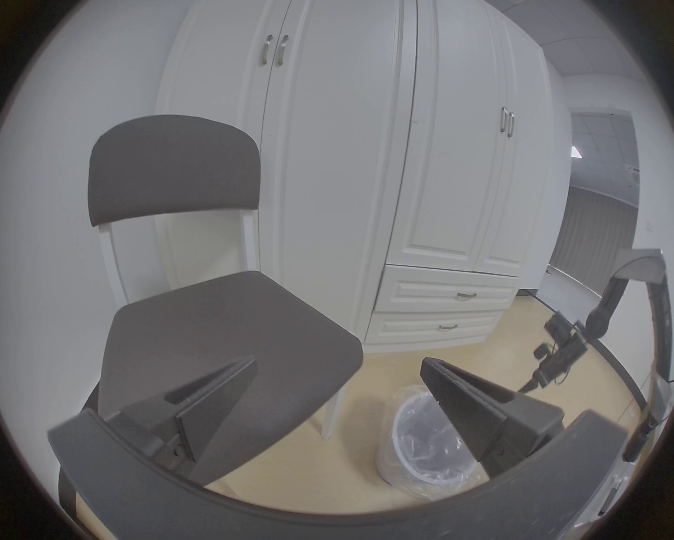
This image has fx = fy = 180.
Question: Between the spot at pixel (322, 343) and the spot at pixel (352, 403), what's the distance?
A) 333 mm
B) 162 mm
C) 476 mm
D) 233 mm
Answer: C

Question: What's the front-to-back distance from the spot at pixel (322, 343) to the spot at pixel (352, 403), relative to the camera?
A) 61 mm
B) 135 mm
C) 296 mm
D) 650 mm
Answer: C

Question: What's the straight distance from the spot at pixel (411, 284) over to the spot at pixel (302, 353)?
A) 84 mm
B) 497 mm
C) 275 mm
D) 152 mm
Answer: B

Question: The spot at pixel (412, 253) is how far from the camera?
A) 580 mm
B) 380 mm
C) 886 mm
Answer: A

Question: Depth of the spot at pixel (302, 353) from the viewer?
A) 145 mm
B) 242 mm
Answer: B

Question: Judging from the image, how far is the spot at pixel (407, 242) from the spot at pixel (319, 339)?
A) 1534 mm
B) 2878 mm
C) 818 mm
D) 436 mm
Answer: D

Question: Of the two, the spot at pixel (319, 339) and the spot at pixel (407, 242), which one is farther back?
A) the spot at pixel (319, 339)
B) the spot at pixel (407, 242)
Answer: B

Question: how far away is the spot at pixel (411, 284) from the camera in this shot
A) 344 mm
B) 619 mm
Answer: B

